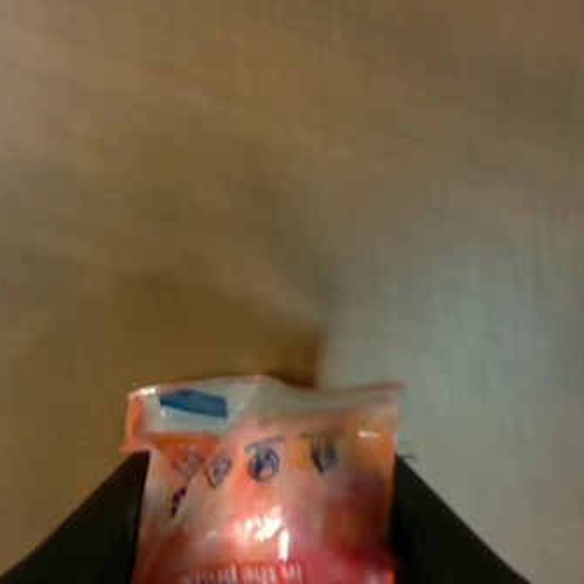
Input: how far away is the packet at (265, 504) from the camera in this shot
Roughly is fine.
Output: Roughly 8 cm from the viewpoint.
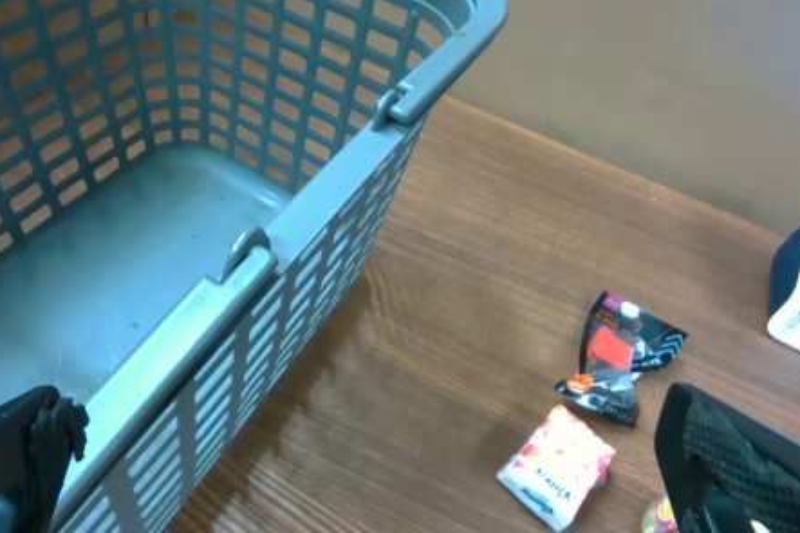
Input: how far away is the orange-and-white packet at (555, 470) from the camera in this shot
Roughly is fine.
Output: Roughly 40 cm from the viewpoint.
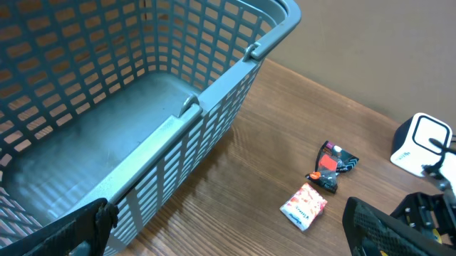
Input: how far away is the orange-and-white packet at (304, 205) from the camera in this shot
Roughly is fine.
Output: Roughly 41 cm from the viewpoint.
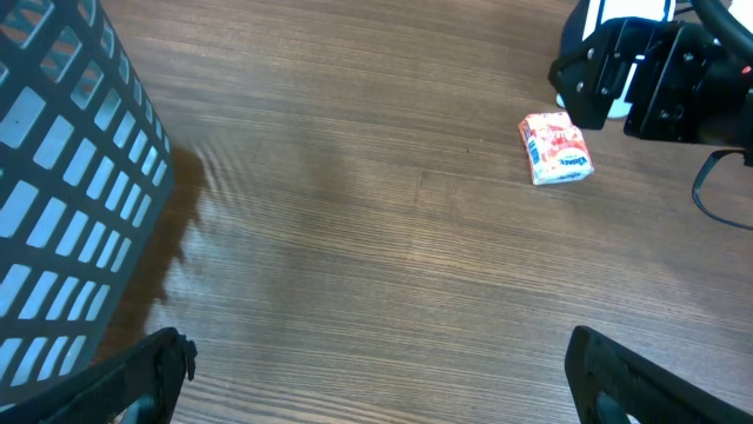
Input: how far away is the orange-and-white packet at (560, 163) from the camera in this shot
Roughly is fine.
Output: Roughly 37 cm from the viewpoint.
